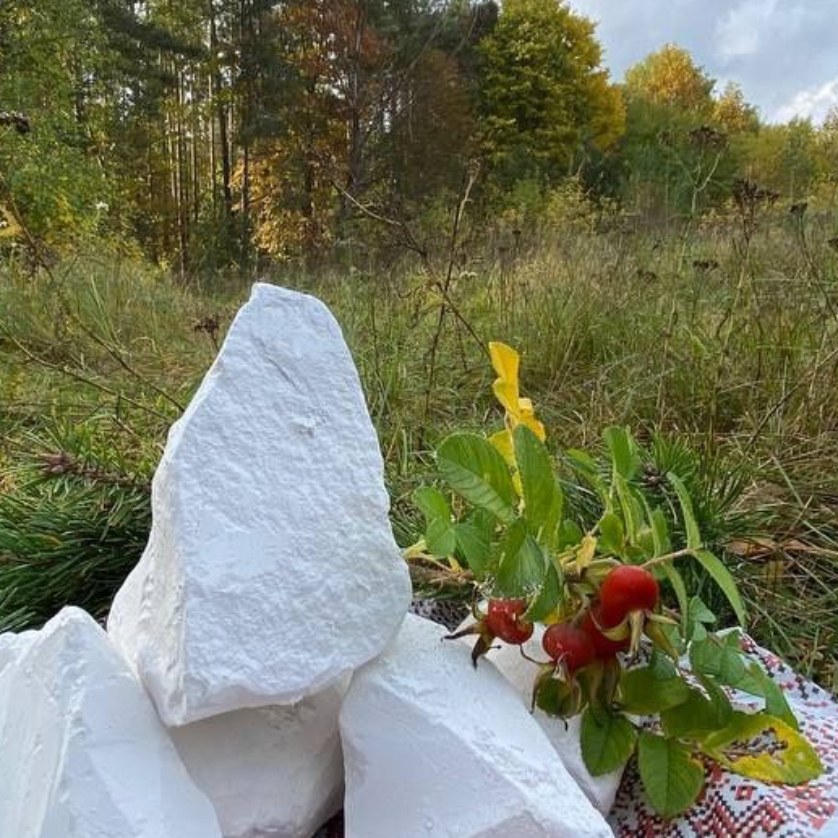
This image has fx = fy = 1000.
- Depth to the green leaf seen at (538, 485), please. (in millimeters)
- Approximately 290 mm.
